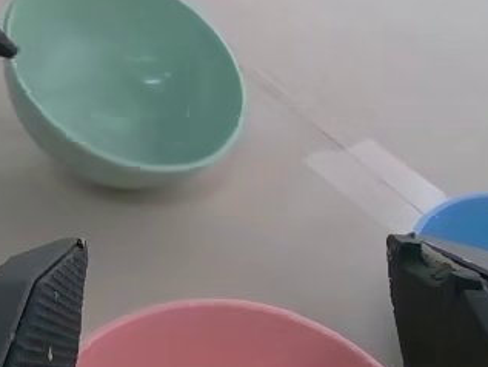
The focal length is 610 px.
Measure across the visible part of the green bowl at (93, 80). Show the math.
True size ≈ 12.8 cm
Edge pixels: (7, 83), (240, 75)
Size in pixels = √((240 - 7)² + (83 - 75)²) = 233 px
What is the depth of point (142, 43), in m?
0.38
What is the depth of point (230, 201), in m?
0.34
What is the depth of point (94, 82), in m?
0.36
